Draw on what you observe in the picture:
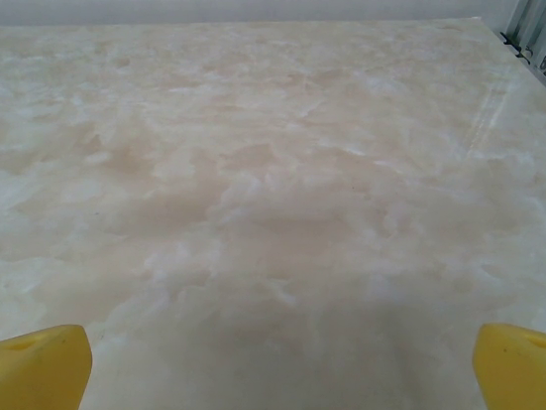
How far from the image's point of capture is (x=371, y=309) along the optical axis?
0.192m

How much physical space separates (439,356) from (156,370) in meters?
0.127

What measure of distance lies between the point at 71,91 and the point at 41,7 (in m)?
0.162

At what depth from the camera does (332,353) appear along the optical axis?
6.98 inches

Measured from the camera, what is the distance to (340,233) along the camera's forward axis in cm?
22.3

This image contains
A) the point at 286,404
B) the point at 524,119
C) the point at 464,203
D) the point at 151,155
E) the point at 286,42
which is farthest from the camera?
the point at 286,42

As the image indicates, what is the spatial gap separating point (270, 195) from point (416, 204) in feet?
0.297

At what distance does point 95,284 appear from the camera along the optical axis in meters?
0.202

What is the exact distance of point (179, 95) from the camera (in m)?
0.318

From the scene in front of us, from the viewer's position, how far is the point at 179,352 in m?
0.178

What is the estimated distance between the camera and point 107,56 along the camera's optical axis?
362mm

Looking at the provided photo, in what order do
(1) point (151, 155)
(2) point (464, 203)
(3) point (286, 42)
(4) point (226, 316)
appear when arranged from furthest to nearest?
(3) point (286, 42) > (1) point (151, 155) > (2) point (464, 203) > (4) point (226, 316)

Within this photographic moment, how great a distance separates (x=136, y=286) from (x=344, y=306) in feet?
0.347

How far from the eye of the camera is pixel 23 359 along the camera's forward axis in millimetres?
74

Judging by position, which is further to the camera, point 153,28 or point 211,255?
point 153,28

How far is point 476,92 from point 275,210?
8.45 inches

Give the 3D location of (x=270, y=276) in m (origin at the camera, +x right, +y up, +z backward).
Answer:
(-0.001, -0.037, -0.205)

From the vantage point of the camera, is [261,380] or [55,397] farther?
[261,380]

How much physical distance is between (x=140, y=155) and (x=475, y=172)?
227 mm

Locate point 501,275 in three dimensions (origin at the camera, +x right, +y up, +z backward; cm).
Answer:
(12.1, -3.7, -20.3)

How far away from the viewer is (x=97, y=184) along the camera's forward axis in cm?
25.1

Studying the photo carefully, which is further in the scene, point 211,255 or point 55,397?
point 211,255

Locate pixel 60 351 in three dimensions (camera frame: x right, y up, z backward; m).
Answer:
(-0.045, -0.031, -0.084)
